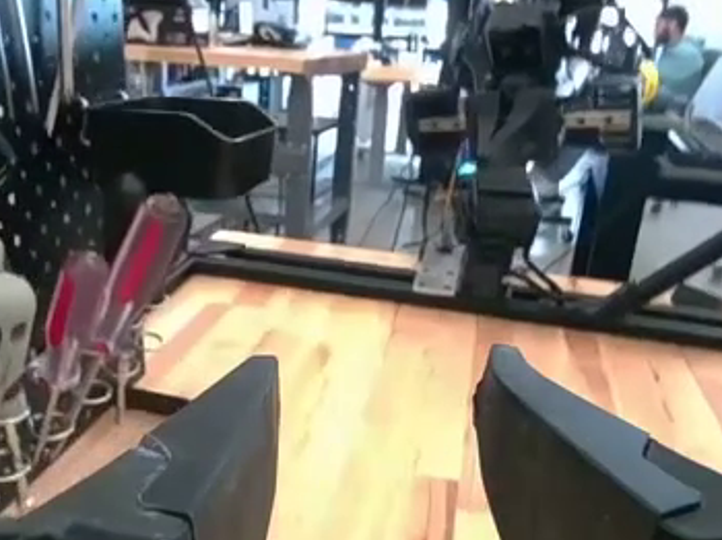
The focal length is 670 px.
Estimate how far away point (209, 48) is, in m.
2.398
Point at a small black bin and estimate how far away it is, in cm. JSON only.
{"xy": [190, 143], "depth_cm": 43.4}
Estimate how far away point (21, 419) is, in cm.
34.1
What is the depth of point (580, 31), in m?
0.544
